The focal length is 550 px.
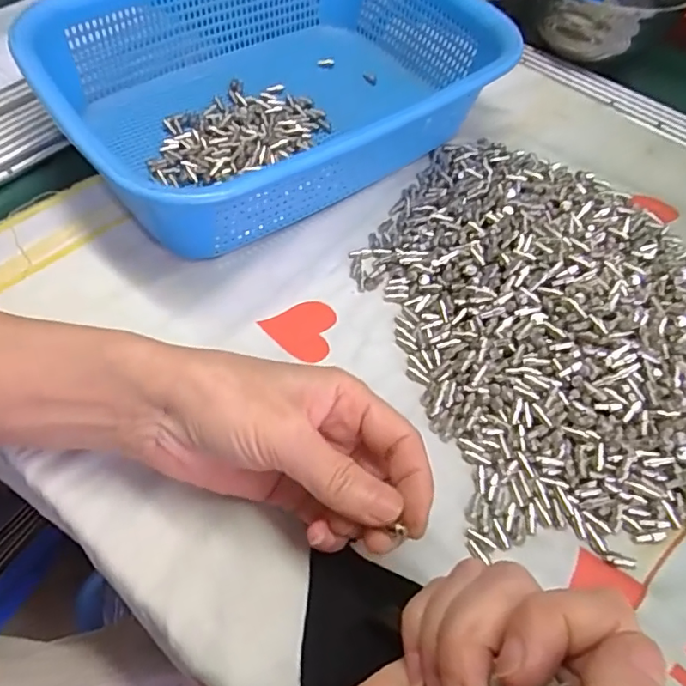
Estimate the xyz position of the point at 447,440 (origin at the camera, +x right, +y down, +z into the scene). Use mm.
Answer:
(51, 47, 274)

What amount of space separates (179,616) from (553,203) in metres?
0.30

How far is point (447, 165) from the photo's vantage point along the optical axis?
0.38 m

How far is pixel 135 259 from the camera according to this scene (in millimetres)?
320

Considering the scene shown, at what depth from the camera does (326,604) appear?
0.23m

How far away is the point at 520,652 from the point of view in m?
0.15

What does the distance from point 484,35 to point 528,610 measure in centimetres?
35.8

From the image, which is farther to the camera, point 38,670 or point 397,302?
point 38,670

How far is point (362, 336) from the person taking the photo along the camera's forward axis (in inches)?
11.94

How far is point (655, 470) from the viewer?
266mm

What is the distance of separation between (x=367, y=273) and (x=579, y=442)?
0.14 meters

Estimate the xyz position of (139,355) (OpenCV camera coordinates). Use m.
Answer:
(-0.079, 0.005, 0.209)

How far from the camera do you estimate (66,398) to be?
21.5 cm

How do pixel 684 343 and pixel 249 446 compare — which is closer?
pixel 249 446

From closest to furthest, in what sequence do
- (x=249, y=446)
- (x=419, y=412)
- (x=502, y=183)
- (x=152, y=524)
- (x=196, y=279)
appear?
(x=249, y=446) < (x=152, y=524) < (x=419, y=412) < (x=196, y=279) < (x=502, y=183)

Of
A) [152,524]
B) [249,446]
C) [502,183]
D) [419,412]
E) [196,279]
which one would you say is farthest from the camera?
[502,183]

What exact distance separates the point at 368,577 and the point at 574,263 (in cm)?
19.8

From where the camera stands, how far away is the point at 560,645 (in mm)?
146

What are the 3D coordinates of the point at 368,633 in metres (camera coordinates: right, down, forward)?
(0.010, 0.112, 0.217)

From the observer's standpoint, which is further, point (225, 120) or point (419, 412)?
point (225, 120)

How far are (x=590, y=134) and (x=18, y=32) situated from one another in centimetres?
38.6

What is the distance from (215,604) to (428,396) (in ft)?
0.45

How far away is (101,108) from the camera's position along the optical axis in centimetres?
37.8
